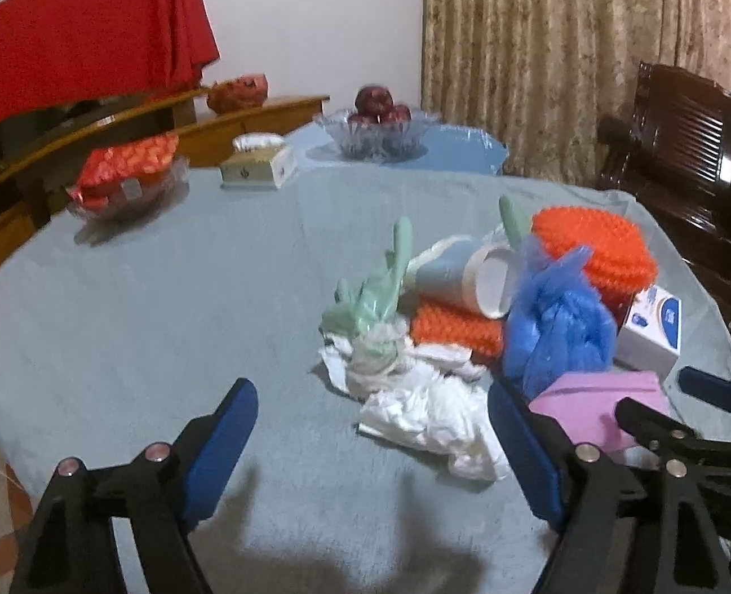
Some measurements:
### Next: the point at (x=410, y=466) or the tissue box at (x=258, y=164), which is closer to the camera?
point at (x=410, y=466)

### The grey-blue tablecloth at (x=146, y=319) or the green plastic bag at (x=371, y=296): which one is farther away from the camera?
grey-blue tablecloth

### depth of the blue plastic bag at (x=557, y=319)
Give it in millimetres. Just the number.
188

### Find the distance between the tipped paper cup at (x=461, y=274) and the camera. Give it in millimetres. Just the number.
226

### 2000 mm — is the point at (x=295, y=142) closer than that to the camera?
yes

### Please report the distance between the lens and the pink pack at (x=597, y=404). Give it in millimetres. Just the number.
159

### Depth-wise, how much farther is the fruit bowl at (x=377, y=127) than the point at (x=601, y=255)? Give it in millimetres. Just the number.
371

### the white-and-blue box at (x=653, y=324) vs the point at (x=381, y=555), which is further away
white-and-blue box at (x=653, y=324)

